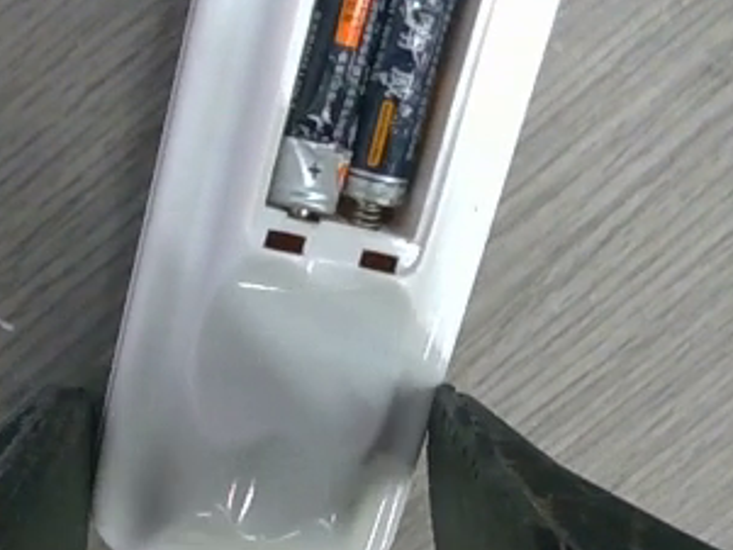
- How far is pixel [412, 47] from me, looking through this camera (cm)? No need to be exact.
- It's roughly 13 centimeters from the lens.
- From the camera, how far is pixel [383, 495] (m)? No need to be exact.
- 0.14 meters, roughly.
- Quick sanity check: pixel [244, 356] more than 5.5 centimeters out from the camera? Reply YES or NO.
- YES
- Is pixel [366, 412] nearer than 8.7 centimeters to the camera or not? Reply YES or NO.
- NO
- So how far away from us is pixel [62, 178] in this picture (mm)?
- I'd estimate 139 millimeters.
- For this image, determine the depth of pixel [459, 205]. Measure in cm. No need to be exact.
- Approximately 14 centimeters.
